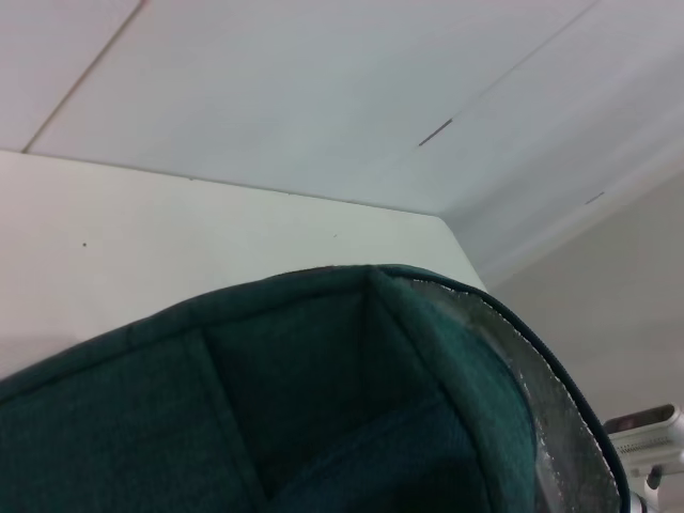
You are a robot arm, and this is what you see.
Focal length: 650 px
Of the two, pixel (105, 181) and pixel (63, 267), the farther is pixel (105, 181).
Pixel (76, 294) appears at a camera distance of 38 cm.
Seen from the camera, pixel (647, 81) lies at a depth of 84 cm.
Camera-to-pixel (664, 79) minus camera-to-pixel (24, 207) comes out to 47 cm.
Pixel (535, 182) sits 102 cm from the camera.
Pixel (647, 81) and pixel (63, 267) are 75 cm apart.
